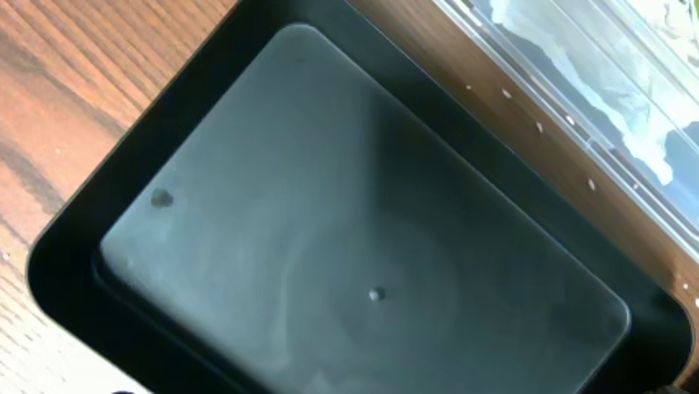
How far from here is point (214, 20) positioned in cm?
27.3

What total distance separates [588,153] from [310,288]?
0.539 ft

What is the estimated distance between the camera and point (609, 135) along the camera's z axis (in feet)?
0.896

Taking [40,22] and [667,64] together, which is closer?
[667,64]

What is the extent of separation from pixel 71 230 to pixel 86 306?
38mm

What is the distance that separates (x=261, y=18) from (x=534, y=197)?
0.160 m

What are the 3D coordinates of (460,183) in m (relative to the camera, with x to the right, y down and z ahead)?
(0.058, -0.007, 0.277)

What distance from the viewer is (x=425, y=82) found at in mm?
254

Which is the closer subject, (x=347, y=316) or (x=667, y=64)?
(x=667, y=64)

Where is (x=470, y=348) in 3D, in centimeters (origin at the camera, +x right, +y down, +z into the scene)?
(6.5, 8.1, 27.8)

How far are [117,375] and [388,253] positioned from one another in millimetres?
151

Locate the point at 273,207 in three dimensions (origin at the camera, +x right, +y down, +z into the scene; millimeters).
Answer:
(-38, 6, 273)

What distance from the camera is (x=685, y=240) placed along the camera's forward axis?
0.281 meters

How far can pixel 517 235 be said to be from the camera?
0.278 metres

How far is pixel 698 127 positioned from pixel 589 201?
9.2 centimetres

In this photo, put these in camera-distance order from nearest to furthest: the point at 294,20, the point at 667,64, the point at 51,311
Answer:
the point at 667,64
the point at 51,311
the point at 294,20

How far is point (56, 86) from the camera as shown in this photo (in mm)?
271

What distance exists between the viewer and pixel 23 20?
10.65 inches

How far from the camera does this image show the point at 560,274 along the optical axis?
0.279 m

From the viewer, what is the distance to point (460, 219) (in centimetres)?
27.7

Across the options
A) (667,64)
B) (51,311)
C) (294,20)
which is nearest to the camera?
(667,64)

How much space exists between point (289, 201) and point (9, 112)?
0.140 m

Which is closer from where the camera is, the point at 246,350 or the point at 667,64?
the point at 667,64
